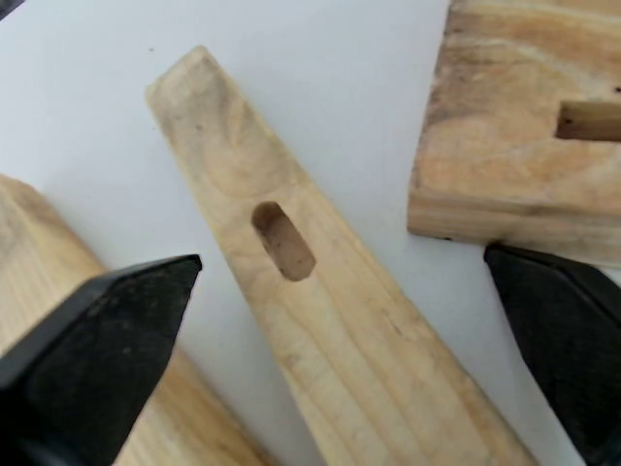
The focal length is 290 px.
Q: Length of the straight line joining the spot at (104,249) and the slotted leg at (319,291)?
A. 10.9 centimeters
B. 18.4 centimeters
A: A
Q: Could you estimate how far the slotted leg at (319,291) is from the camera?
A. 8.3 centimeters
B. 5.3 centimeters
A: A
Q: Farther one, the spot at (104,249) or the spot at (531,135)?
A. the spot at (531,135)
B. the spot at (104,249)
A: B
